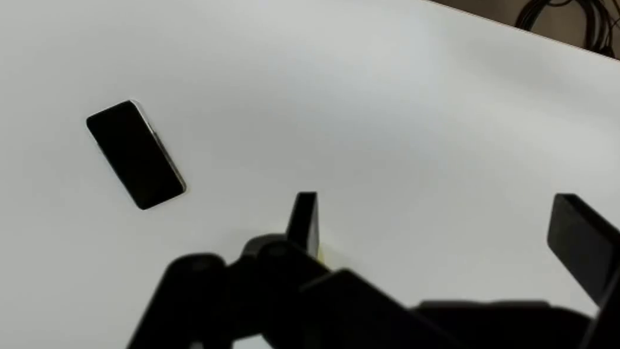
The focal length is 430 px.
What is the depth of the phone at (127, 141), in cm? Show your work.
True size ≈ 14.6 cm
Edge pixels: (108, 108), (163, 201)
Apparent size = sqrt((163 - 108)^2 + (201 - 108)^2) = 108 px
Distance from the camera = focal length * true size / apparent size = 430 * 14.6 / 108 = 58.1 cm
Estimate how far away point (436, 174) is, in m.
0.674
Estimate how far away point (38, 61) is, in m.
0.555
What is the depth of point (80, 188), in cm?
60.6
